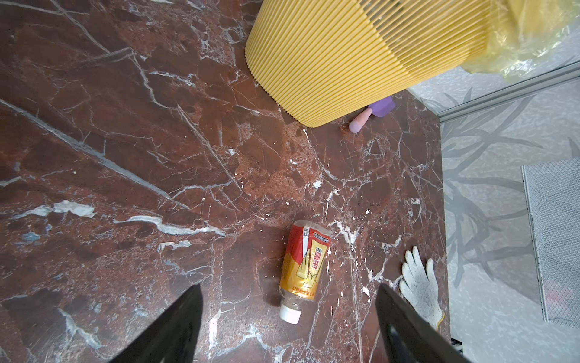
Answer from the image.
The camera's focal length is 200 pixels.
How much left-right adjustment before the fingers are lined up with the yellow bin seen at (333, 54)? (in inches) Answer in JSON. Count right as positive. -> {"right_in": 2.2}
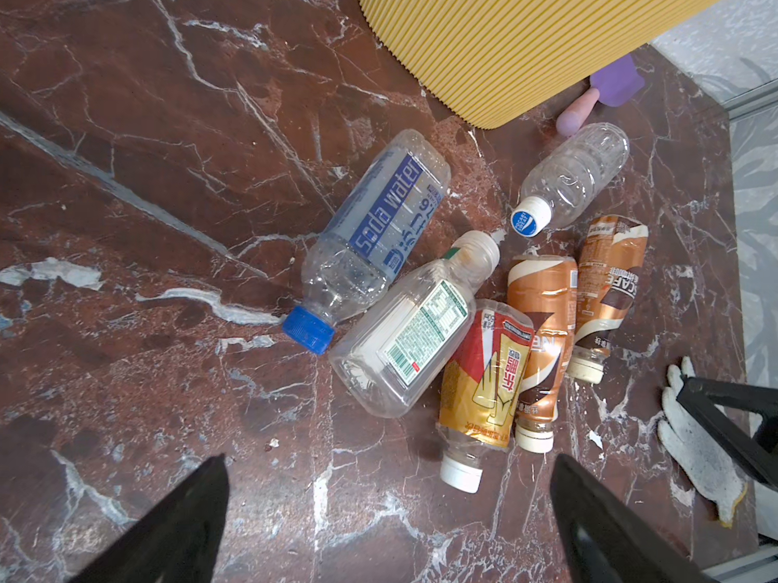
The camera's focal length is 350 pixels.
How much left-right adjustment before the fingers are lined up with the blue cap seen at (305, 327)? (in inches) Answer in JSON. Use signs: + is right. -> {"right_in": -2.0}
